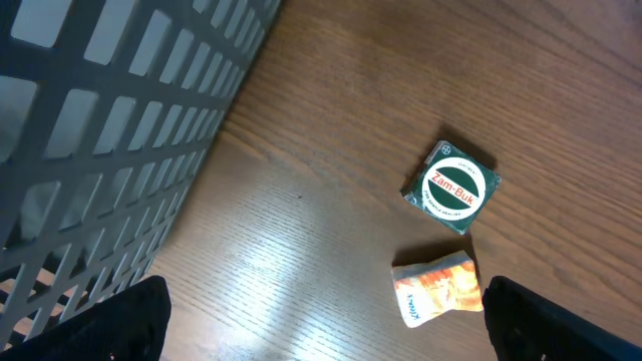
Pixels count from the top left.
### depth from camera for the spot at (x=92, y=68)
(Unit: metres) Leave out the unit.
0.112

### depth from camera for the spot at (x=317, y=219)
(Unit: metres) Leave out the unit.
0.325

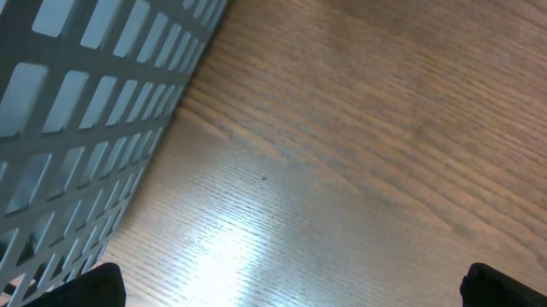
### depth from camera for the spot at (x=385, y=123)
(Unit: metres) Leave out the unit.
0.309

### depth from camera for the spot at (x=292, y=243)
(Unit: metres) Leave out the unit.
0.328

